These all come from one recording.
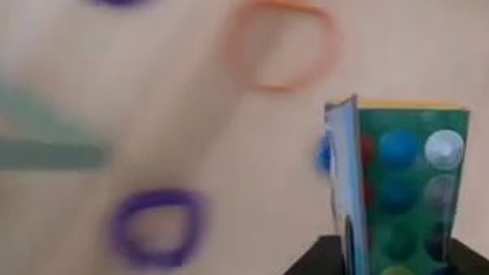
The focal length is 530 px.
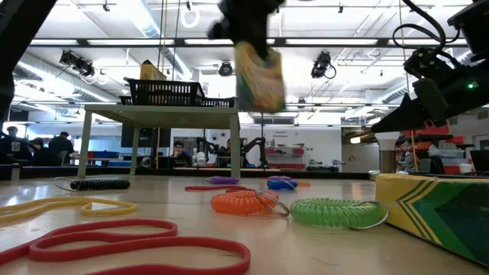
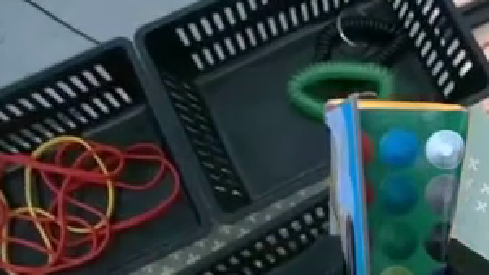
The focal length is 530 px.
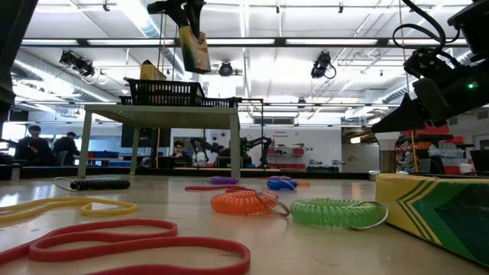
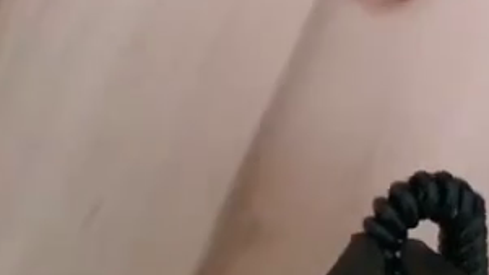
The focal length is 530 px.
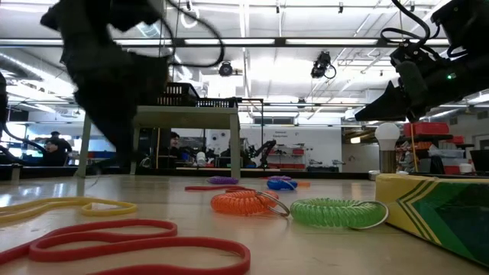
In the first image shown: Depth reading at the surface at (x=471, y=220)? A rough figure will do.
around 11 in
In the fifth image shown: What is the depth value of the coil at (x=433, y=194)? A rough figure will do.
around 4 in
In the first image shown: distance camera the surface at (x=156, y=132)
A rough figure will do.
around 12 in
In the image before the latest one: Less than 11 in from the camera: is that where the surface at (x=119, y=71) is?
yep
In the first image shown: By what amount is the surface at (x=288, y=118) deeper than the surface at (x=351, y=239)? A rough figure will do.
around 8 in
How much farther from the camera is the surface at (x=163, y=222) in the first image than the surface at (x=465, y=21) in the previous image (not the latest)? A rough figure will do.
6 in
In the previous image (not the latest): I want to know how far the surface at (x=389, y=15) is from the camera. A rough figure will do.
around 6 in
